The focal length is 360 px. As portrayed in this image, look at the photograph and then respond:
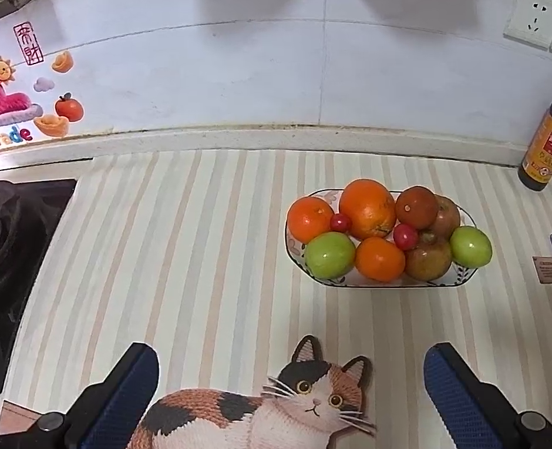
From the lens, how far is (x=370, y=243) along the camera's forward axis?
414mm

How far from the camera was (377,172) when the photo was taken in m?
0.57

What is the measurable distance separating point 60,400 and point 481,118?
0.76 meters

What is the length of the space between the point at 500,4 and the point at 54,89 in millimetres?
714

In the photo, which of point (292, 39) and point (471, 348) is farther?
point (292, 39)

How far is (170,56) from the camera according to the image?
1.579 feet

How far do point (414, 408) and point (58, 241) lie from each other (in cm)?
56.8

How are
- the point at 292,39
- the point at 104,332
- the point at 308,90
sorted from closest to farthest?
the point at 104,332 < the point at 292,39 < the point at 308,90

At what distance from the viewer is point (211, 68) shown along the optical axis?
1.642 ft

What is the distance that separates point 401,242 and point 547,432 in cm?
35.6

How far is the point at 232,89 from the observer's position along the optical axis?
0.53 m

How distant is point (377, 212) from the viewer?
1.401 ft

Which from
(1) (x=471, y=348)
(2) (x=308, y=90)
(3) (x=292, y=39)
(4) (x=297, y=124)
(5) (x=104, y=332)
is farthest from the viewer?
(4) (x=297, y=124)

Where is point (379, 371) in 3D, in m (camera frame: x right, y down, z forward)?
(0.118, 0.169, 0.380)

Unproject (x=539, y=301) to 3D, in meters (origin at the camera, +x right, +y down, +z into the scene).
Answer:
(0.383, 0.106, 0.414)

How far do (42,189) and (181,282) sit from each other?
0.38 meters

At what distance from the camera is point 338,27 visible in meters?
0.43

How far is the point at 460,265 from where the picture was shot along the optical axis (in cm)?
44.4

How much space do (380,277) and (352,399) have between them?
0.14m

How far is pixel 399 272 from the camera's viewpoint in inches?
16.01

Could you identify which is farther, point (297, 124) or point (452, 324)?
point (297, 124)

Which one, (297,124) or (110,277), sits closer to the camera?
(110,277)

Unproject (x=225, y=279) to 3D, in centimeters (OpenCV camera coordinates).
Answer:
(-6.6, 7.1, 46.4)
